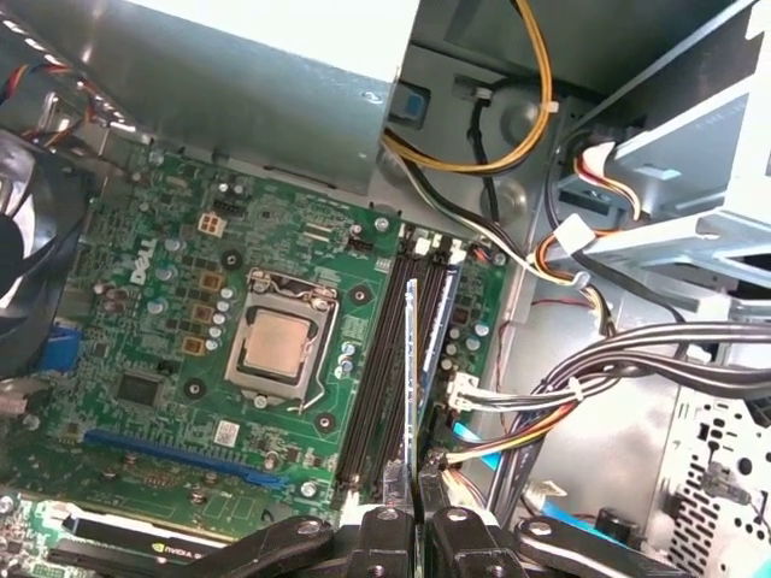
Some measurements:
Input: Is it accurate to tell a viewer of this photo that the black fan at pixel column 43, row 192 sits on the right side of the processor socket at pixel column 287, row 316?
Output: No.
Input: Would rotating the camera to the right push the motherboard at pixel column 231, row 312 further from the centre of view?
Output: Yes.
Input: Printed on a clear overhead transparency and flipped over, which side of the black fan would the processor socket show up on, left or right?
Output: Left.
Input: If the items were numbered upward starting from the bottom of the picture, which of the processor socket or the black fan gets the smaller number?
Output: The processor socket.
